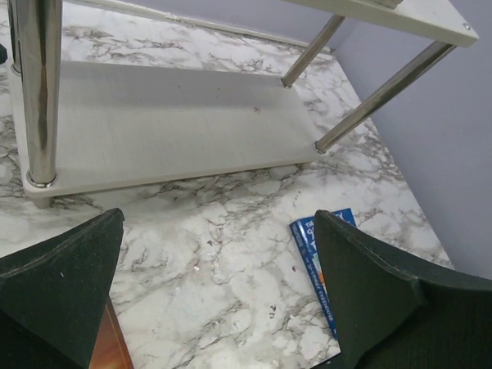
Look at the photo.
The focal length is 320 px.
1. Suppose a light puff of air blows the orange book seen at 110,354 slightly toward the camera's right. Do the orange book seen at 110,354 and the blue book seen at 301,229 end up closer together or further apart?
Closer together.
2. Would nudging the orange book seen at 110,354 a little to the right in the camera's view make the gap between the orange book seen at 110,354 and the gripper smaller or larger?
Smaller.
3. Which of the blue book seen at 301,229 or the orange book seen at 110,354 could the wrist camera touch with a shorter straight move?
The orange book.
